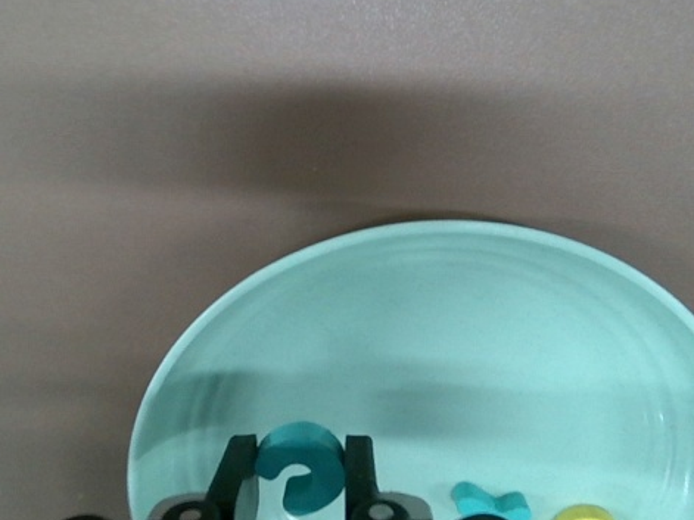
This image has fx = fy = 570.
1. What's the range from the camera to the surface at x=587, y=257? Reply in plain English.
The z-distance from the camera to the surface at x=587, y=257 is 15.7 cm.
2. What's the range from the camera to the green plate near x=448, y=320? Reply in plain English.
The z-distance from the camera to the green plate near x=448, y=320 is 18.4 cm.
3. What's the range from the camera to the surface at x=497, y=43? Reply in plain English.
The z-distance from the camera to the surface at x=497, y=43 is 16.1 cm.
4. What's the range from the camera to the surface at x=584, y=249? Reply in plain English.
The z-distance from the camera to the surface at x=584, y=249 is 15.5 cm.
5. What's the range from the camera to the surface at x=562, y=386? Reply in plain English.
The z-distance from the camera to the surface at x=562, y=386 is 19.2 cm.
6. What's the range from the camera to the surface at x=307, y=108? Reply in plain English.
The z-distance from the camera to the surface at x=307, y=108 is 16.7 cm.
